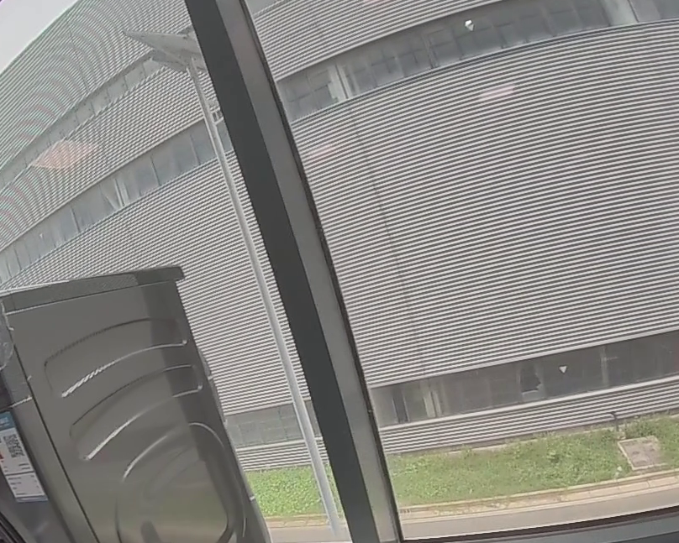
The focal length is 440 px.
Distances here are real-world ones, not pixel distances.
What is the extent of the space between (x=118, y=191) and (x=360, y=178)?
2.022 feet

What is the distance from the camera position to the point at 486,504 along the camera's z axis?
89.6 centimetres

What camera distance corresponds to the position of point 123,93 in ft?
3.407

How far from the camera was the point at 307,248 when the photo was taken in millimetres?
856

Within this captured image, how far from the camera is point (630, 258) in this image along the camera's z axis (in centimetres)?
80.7

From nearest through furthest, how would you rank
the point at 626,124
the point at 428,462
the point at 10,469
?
the point at 10,469 < the point at 626,124 < the point at 428,462

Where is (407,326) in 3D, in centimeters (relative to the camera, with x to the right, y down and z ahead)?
(14.2, 11.0, 91.9)

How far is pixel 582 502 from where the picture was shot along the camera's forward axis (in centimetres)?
84.3

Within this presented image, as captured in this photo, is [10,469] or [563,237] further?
[563,237]

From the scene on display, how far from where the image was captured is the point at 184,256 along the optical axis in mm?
1022

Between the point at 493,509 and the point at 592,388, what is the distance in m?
0.353

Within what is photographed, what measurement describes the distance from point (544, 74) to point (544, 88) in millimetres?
29

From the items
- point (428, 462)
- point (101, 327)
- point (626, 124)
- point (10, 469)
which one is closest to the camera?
point (10, 469)

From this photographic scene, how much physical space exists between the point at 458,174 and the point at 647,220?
38.0 cm

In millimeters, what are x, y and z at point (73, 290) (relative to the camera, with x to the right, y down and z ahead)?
(-337, 10, 502)

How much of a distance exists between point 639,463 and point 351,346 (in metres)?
0.697

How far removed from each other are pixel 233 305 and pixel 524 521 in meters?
0.853

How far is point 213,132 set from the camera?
0.972 meters

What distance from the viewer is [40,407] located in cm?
39.4

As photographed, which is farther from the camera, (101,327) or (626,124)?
(626,124)

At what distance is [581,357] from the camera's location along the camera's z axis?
837 millimetres

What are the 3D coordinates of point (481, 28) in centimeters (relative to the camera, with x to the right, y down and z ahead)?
(28.0, -48.3, 83.7)

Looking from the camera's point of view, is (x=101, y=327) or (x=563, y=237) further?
(x=563, y=237)
